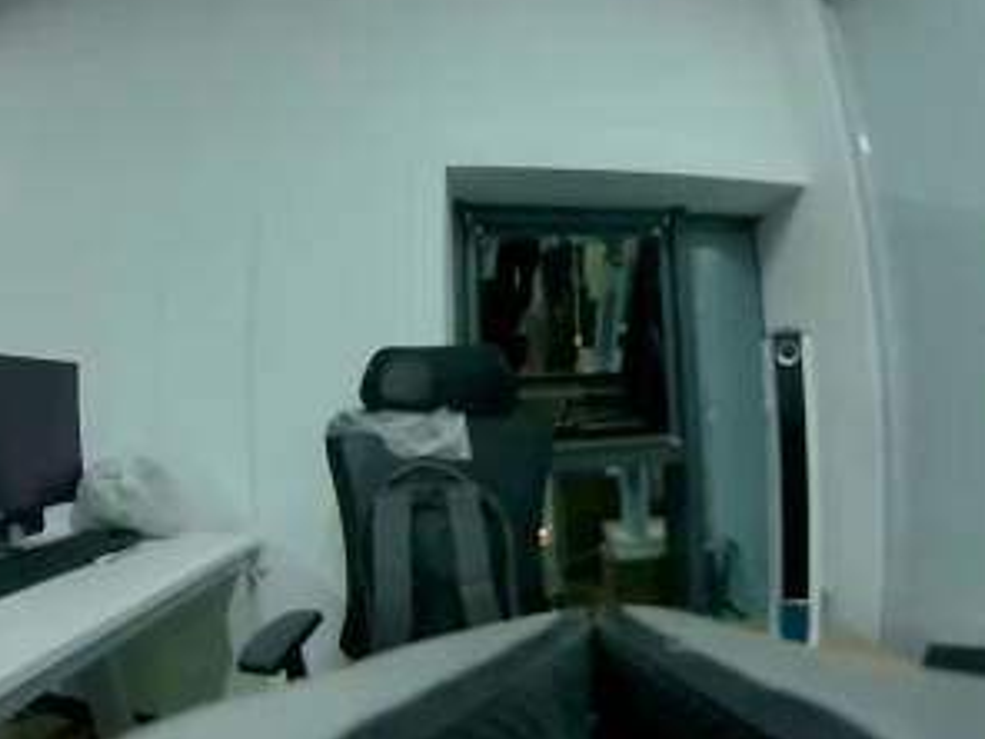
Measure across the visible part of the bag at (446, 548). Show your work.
Physical size ≈ 27.3 cm
Edges: (361, 561), (513, 539)
Size in the image = √((513 − 361)² + (561 − 539)²) = 154 px
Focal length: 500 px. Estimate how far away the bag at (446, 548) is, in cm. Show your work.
Distance = focal length × physical size ÷ size in the image = 500 × 27.3 ÷ 154 = 88.6 cm
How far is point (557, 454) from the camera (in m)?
1.607
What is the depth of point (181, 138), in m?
1.239
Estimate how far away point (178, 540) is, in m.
1.044
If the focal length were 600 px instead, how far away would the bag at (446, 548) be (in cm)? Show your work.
Distance = focal length × physical size ÷ size in the image = 600 × 27.3 ÷ 154 = 106.4 cm
